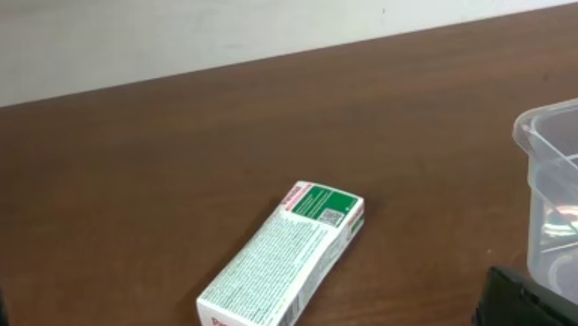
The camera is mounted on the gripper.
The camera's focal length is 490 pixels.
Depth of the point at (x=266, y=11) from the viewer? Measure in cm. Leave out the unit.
59
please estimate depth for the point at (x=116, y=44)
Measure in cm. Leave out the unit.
60
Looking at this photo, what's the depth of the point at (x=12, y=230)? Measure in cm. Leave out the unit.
40
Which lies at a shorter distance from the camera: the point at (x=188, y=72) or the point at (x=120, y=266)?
point at (x=120, y=266)
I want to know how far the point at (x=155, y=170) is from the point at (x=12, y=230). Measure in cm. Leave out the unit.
13
